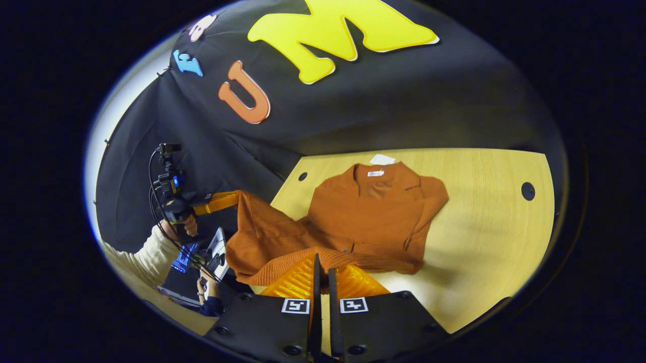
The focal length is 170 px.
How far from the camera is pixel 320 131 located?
1.756ft

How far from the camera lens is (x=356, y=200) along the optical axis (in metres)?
0.461

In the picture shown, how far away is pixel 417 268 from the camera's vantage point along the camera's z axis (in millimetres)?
250

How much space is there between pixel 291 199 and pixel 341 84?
0.567 metres

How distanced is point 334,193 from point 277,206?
357 mm

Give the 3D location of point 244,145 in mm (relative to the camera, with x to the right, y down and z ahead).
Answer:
(-499, -287, 905)

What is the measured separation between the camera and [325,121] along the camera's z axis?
18.65 inches

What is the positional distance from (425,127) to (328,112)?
0.912 ft

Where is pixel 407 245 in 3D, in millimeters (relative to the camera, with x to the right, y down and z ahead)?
(178, 144, 293)

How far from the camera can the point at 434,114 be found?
0.284 meters

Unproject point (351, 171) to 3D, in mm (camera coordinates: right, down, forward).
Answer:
(95, -57, 552)

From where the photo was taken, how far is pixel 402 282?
25.4cm

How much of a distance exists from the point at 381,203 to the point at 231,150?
0.953 meters

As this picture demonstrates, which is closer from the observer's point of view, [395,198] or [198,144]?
[395,198]

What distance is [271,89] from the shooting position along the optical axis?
0.415m

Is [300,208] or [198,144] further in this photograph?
[198,144]

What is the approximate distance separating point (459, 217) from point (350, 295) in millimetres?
341

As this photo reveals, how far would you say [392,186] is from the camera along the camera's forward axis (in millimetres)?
422

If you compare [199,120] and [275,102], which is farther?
[199,120]

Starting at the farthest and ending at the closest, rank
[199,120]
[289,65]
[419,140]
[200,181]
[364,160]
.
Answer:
1. [200,181]
2. [199,120]
3. [364,160]
4. [419,140]
5. [289,65]

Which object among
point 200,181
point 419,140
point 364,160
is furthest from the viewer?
point 200,181

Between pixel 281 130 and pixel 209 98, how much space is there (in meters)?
0.494

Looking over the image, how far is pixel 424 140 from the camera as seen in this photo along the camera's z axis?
0.398 m
